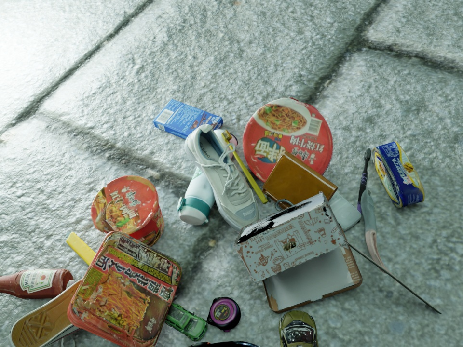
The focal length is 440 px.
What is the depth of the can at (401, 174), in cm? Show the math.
Edge pixels: (383, 144), (411, 204)
Physical size across the view ~ 13.6 cm
Size in the image = sqrt((411 - 383)**2 + (204 - 144)**2) = 66 px
Depth = focal length * physical size / size in the image = 440 * 13.6 / 66 = 90.7 cm
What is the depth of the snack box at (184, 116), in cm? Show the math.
Edge pixels: (164, 107), (219, 128)
Physical size across the view ~ 14.6 cm
Size in the image = sqrt((219 - 164)**2 + (128 - 107)**2) = 59 px
Depth = focal length * physical size / size in the image = 440 * 14.6 / 59 = 108.9 cm
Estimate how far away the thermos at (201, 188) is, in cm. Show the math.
Edge pixels: (223, 129), (188, 224)
Physical size across the view ~ 22.2 cm
Size in the image = sqrt((223 - 188)**2 + (224 - 129)**2) = 101 px
Depth = focal length * physical size / size in the image = 440 * 22.2 / 101 = 96.7 cm
